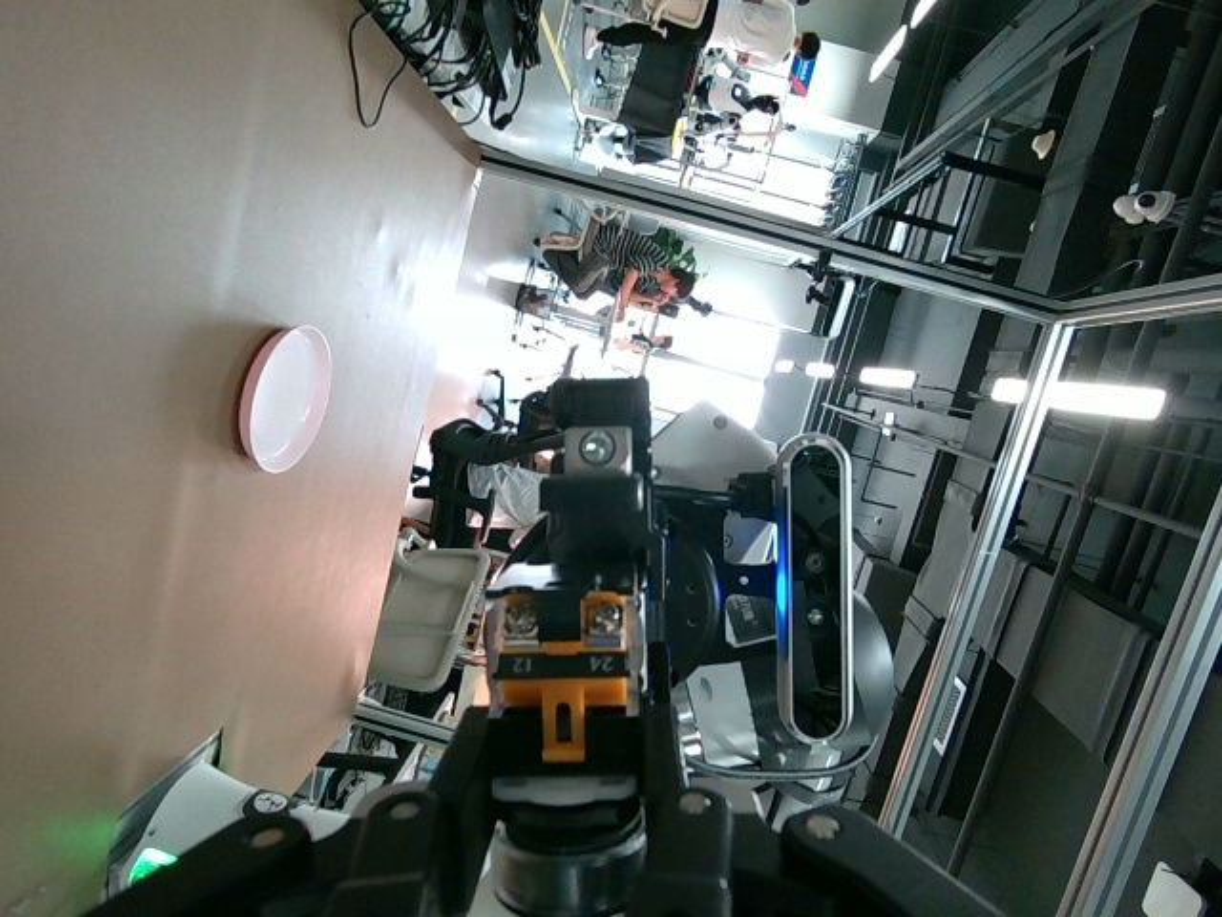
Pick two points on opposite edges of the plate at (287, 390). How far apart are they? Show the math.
Real span ≈ 18.0 cm
Edges: (268, 470), (300, 328)
Span in the image = √((300 - 268)² + (470 - 328)²) = 146 px
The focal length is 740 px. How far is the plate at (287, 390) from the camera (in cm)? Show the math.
Depth = focal length · real span / span in the image = 740 · 18.0 / 146 = 91.2 cm
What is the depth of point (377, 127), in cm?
100.5
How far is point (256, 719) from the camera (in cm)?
110.7
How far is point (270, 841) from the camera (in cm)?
10.7
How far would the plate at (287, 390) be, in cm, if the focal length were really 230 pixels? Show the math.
Depth = focal length · real span / span in the image = 230 · 18.0 / 146 = 28.4 cm
